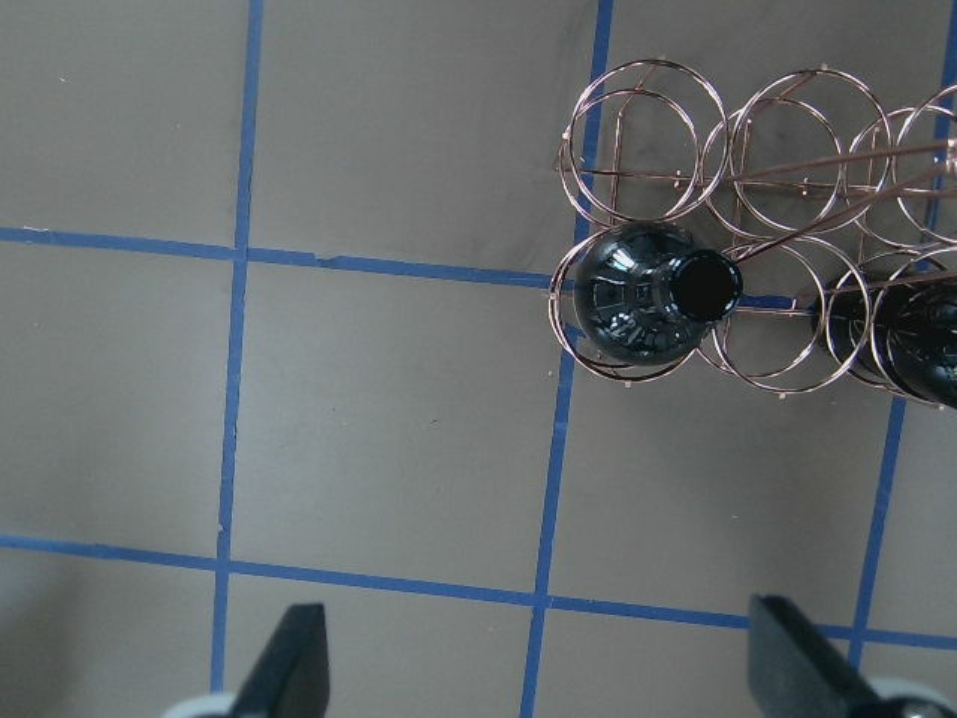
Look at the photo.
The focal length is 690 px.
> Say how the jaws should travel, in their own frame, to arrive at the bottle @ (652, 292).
Right 0.054 m; up 0.074 m; forward 0.115 m
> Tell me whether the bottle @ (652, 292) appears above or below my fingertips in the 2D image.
Above
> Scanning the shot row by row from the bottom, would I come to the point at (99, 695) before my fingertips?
Yes
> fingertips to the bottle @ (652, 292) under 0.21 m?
Yes
